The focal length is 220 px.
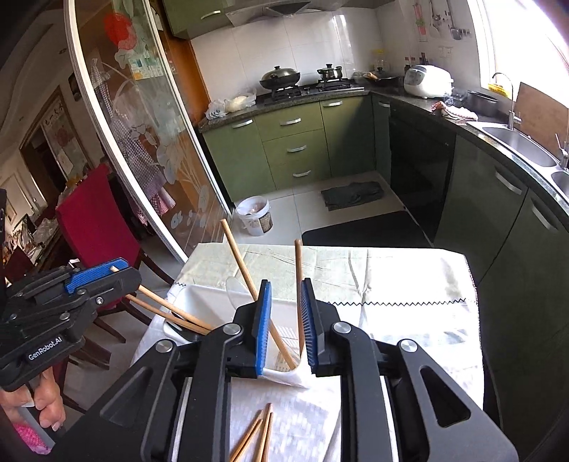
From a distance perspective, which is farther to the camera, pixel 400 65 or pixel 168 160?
pixel 400 65

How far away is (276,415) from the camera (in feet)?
0.718

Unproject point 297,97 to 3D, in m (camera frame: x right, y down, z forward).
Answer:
(0.102, -0.964, 1.329)

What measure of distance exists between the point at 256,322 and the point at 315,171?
172.5 cm

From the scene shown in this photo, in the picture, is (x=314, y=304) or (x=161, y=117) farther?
(x=161, y=117)

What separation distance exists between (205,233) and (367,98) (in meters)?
1.450

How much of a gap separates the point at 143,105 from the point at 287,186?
49.78 inches

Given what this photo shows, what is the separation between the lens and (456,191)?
0.718 meters

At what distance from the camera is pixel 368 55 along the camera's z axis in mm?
1410

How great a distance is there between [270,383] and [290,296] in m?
0.150

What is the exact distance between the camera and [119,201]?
1.140 meters

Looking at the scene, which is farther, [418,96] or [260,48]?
[260,48]

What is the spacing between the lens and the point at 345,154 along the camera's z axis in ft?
5.234

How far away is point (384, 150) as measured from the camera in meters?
1.397

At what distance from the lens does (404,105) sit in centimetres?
88.8

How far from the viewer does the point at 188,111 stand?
1262mm

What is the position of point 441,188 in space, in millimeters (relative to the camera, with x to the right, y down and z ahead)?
(764, -224, 836)

